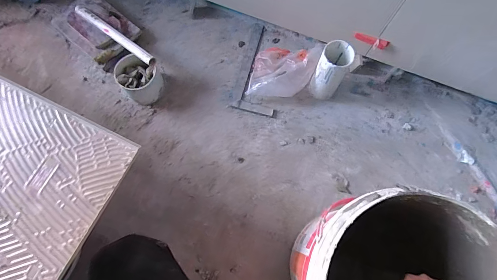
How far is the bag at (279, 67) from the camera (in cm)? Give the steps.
Endpoints: (245, 93), (323, 46)
Physical size: about 25.4 cm
Size in pixels = sqrt((323 - 245)^2 + (93 - 46)^2) = 91 px
Focal length: about 290 px
Depth = focal length * physical size / size in pixels = 290 * 25.4 / 91 = 80.9 cm
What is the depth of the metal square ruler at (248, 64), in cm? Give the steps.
Endpoints: (263, 25), (242, 110)
Physical size: about 26.2 cm
Size in pixels = sqrt((263 - 242)^2 + (110 - 25)^2) = 88 px
Depth = focal length * physical size / size in pixels = 290 * 26.2 / 88 = 86.3 cm
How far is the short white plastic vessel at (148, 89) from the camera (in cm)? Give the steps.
Endpoints: (113, 69), (163, 90)
Physical size: about 14.9 cm
Size in pixels = sqrt((163 - 113)^2 + (90 - 69)^2) = 54 px
Depth = focal length * physical size / size in pixels = 290 * 14.9 / 54 = 80.0 cm
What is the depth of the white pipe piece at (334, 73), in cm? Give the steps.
Endpoints: (344, 40), (317, 98)
Physical size: about 17.1 cm
Size in pixels = sqrt((344 - 317)^2 + (98 - 40)^2) = 64 px
Depth = focal length * physical size / size in pixels = 290 * 17.1 / 64 = 77.5 cm
